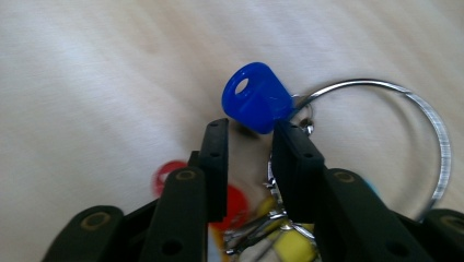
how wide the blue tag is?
About 22 millimeters.
